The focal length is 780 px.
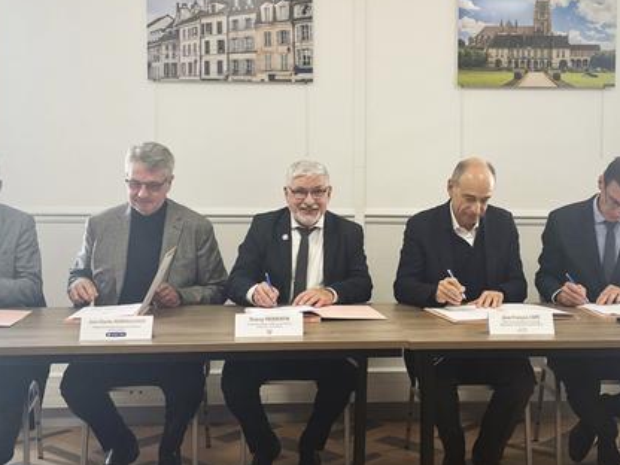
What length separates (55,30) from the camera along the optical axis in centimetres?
436

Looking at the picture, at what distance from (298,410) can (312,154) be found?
1.43 m

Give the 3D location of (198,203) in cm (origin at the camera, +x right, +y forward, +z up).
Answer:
(-61, 442, 16)

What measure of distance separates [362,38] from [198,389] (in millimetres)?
2117

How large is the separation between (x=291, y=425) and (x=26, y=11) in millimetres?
2665

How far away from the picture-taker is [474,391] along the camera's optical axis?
4379 mm

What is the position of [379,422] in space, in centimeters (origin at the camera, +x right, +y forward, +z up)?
(38, 431, -104)

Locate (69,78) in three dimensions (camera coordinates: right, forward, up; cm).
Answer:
(-131, 438, 84)

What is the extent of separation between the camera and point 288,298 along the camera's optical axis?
358cm

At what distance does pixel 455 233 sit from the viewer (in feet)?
11.7

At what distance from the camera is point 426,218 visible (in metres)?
3.60

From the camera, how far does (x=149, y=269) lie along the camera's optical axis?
3580mm

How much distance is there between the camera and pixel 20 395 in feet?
10.7

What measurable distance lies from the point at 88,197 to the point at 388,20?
1.92 meters

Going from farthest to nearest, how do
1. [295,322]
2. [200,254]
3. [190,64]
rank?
[190,64], [200,254], [295,322]

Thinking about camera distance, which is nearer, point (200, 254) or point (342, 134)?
point (200, 254)

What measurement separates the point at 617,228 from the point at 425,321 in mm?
1272

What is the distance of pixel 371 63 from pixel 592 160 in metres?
1.38

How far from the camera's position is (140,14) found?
171 inches

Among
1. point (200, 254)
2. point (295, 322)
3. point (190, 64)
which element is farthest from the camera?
point (190, 64)

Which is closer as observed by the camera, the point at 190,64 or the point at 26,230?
the point at 26,230

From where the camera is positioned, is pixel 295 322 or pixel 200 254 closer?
pixel 295 322

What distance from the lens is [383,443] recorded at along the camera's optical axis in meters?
3.91
